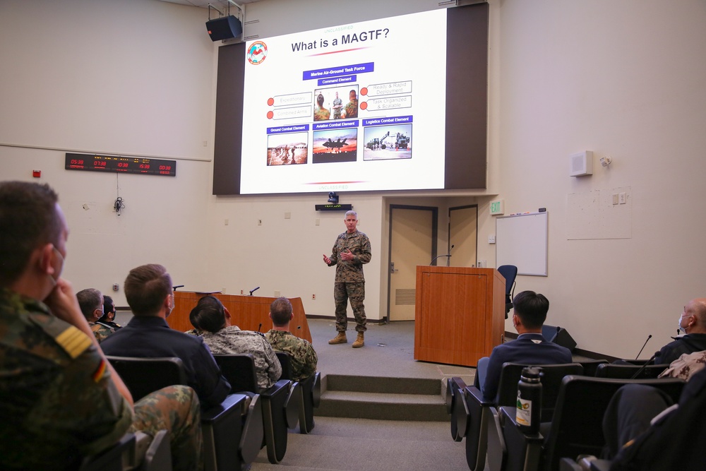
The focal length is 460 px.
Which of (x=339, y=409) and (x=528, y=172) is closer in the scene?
(x=339, y=409)

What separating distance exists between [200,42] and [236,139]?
1875 mm

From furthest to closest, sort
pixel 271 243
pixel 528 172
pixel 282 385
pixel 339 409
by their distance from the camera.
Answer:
pixel 271 243 → pixel 528 172 → pixel 339 409 → pixel 282 385

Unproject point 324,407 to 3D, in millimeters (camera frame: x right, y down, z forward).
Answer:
(-230, 1378, 3658)

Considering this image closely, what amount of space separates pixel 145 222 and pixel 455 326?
5409 millimetres

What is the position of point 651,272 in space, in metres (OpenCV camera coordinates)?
(2.71, 0.33, 4.14)

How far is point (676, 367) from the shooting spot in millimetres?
1786

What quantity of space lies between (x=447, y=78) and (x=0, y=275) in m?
6.07

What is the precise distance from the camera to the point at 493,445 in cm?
197

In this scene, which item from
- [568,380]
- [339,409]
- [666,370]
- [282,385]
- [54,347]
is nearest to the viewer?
[54,347]

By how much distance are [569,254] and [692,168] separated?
1.48 metres

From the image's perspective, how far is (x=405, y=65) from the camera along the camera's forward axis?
6355mm

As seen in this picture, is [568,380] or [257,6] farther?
[257,6]

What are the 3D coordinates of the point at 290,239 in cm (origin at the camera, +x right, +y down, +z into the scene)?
(-98, 6, 713)

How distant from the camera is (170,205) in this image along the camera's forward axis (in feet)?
24.4

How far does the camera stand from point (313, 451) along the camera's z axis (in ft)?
8.76

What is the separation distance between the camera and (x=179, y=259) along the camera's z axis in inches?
294

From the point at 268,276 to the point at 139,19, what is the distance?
4695 millimetres

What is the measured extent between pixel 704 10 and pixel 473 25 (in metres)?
2.86

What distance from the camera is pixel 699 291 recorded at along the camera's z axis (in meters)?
3.77

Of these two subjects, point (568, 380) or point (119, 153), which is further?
point (119, 153)

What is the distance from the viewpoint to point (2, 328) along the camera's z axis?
0.85 metres

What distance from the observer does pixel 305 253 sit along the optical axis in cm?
705
